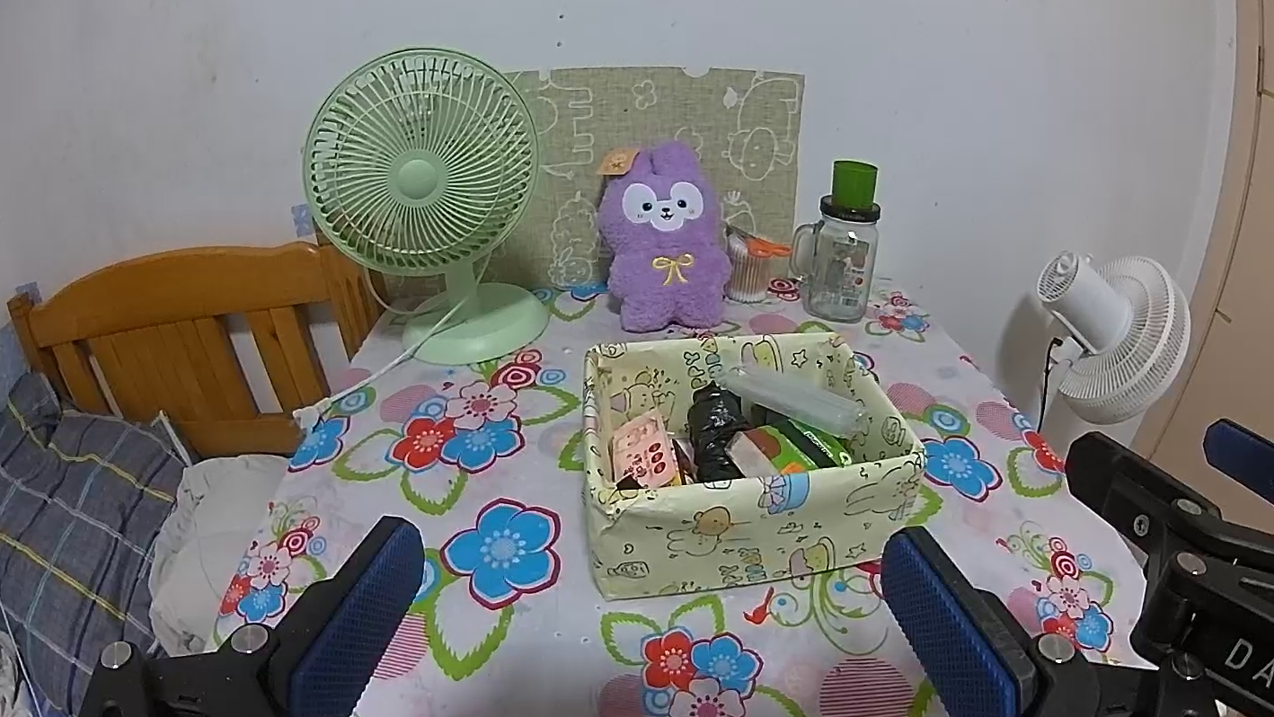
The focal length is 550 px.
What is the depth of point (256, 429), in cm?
75.7
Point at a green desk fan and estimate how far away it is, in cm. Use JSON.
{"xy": [420, 155], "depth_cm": 40.7}
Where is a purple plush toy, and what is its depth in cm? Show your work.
Location: (659, 220)
Edges: (610, 247), (720, 229)
Apparent span = sqrt((720 - 610)^2 + (247 - 229)^2) = 111 px
Physical span: about 12.7 cm
Distance = focal length * physical span / apparent span = 550 * 12.7 / 111 = 62.9 cm
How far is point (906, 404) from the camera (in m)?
0.49
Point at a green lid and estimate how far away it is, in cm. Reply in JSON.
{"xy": [854, 180], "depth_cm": 55.9}
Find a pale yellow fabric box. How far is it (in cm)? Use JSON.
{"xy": [734, 532], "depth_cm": 28.8}
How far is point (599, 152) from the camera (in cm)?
64.5
